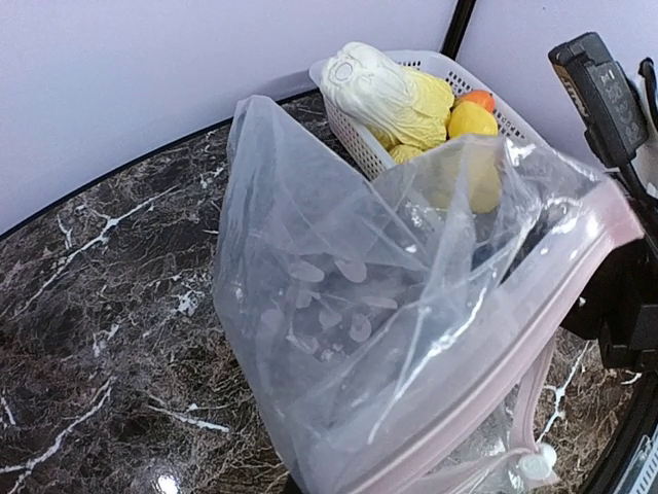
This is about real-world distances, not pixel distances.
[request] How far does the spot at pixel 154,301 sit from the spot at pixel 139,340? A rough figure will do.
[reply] About 0.05 m.
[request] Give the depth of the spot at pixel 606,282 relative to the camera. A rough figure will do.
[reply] About 0.12 m.
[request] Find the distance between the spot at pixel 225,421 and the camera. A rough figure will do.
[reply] About 0.30 m.
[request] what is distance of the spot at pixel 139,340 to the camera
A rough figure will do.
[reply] About 0.33 m.
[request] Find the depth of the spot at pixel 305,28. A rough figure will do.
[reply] About 0.50 m.
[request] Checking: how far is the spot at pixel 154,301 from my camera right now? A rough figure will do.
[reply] About 0.36 m.
